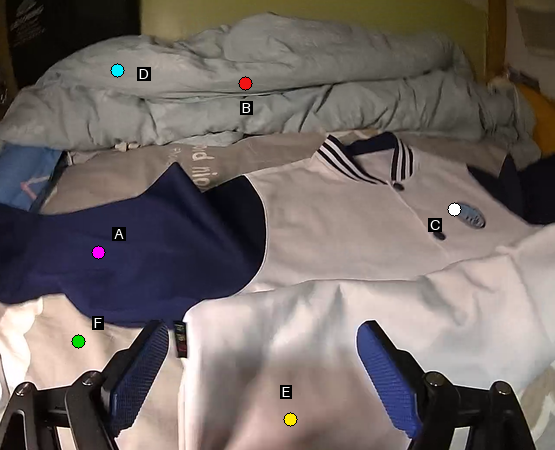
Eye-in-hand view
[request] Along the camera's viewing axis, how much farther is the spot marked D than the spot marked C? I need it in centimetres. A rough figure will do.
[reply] 8 cm.
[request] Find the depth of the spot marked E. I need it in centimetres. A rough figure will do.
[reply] 13 cm.
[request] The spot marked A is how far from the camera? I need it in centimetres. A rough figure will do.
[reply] 27 cm.
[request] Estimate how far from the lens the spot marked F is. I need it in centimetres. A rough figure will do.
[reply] 18 cm.
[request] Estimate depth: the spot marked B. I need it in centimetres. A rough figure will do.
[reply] 46 cm.
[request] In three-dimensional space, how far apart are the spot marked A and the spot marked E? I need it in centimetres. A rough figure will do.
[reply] 28 cm.
